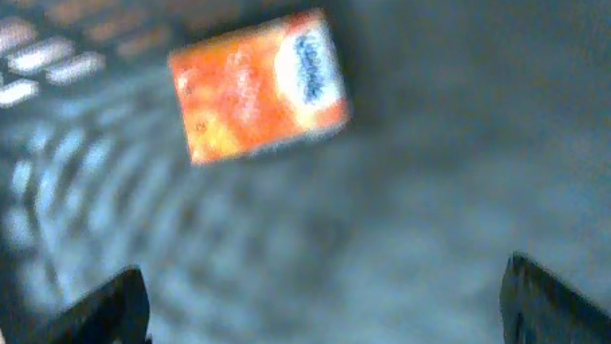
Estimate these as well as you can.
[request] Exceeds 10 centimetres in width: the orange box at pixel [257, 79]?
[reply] Nope
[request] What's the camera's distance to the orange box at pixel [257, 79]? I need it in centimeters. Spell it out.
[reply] Twenty centimetres
